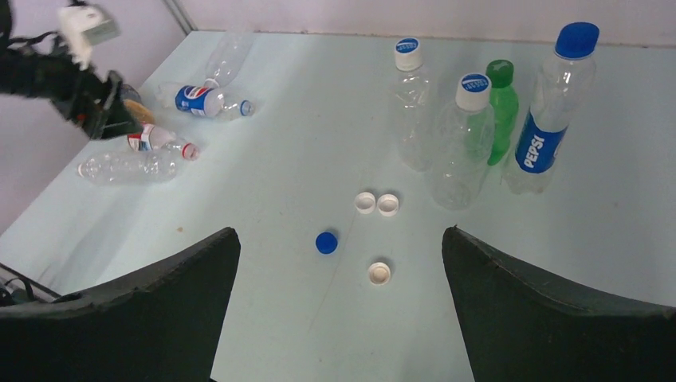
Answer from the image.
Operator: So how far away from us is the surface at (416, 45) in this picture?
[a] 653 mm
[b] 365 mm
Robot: [b]
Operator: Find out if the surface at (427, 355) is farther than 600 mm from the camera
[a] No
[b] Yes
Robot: [a]
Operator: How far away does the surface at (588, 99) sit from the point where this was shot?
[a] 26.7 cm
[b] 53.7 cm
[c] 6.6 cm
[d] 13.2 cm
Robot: [b]
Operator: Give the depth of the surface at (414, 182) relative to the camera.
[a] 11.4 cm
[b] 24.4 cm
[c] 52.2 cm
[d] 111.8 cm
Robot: [c]
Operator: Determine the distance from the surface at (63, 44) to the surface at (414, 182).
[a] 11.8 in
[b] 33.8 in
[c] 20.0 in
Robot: [c]
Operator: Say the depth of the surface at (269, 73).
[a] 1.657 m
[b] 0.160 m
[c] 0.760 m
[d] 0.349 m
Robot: [c]
